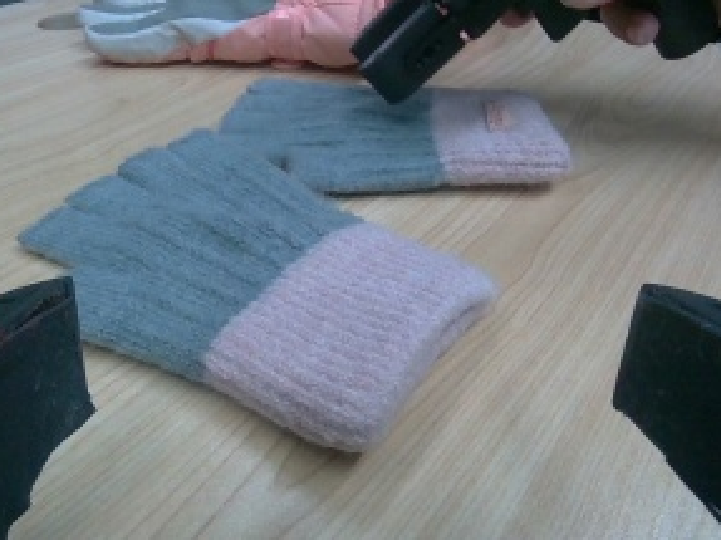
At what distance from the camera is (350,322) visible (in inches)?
6.00

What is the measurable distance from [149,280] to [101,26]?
24.1 cm

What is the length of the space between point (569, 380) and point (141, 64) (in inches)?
12.22

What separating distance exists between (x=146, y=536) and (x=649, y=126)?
297 mm

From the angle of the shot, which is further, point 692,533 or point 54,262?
point 54,262

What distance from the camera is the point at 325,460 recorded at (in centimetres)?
13.8

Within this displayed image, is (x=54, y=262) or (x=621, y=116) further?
(x=621, y=116)

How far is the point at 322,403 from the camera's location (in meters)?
0.134

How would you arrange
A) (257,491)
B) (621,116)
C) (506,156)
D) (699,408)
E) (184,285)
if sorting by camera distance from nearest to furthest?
(699,408) < (257,491) < (184,285) < (506,156) < (621,116)

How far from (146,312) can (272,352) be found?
4.5cm

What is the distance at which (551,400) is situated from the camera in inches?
6.22

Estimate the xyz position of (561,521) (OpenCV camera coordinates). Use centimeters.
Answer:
(4.6, 5.9, 13.1)

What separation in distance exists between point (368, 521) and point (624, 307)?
115 millimetres

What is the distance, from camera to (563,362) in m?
0.169

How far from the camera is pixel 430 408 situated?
0.153m

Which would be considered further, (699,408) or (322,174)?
(322,174)

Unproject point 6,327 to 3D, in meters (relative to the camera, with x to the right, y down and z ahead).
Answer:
(-0.047, 0.008, 0.068)

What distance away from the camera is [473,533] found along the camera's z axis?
127 mm

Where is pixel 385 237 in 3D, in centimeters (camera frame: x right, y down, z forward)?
(0.8, -1.1, 18.7)

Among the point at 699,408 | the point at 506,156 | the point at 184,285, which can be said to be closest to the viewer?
the point at 699,408

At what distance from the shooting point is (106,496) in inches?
4.93

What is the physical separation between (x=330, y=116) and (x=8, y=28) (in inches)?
11.94

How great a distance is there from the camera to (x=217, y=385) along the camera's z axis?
147mm
